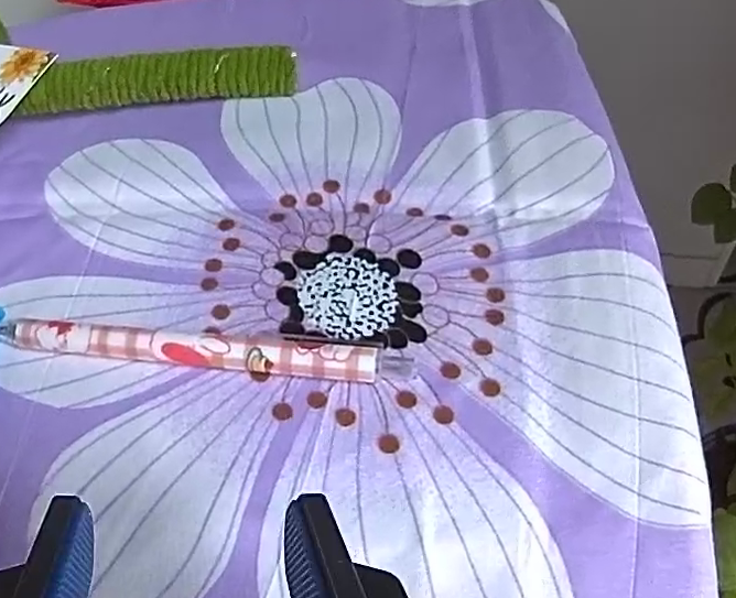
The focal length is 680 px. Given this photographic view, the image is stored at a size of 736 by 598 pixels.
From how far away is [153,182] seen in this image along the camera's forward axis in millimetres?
253

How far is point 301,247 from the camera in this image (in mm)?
230

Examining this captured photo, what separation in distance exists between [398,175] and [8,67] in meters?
0.182

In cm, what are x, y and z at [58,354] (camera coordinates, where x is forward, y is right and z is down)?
(20.7, -10.1, 1.8)

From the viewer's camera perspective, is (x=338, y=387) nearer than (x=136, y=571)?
No

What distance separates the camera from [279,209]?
0.803ft

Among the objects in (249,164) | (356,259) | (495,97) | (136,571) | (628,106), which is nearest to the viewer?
(136,571)

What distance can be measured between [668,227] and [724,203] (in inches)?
13.38

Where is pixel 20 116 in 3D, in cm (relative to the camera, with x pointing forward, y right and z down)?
(28.9, -16.3, -9.2)

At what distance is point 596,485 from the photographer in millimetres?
178

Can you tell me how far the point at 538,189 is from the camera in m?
0.246

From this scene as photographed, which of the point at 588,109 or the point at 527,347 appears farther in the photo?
the point at 588,109

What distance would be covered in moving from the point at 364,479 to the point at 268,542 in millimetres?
31

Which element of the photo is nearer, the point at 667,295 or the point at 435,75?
the point at 667,295

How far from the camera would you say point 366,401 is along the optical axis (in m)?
0.196

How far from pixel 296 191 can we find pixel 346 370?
80mm

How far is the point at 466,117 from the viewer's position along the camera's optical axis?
273 millimetres

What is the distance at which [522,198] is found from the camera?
0.243m

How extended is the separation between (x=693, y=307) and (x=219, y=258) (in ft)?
2.648

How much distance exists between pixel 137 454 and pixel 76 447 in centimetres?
2.0

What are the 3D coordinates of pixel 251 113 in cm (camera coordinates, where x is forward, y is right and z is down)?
(27.9, -4.7, -7.9)

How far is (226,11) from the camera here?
332mm

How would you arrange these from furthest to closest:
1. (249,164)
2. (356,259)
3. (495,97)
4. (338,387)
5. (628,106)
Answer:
(628,106) > (495,97) > (249,164) > (356,259) > (338,387)
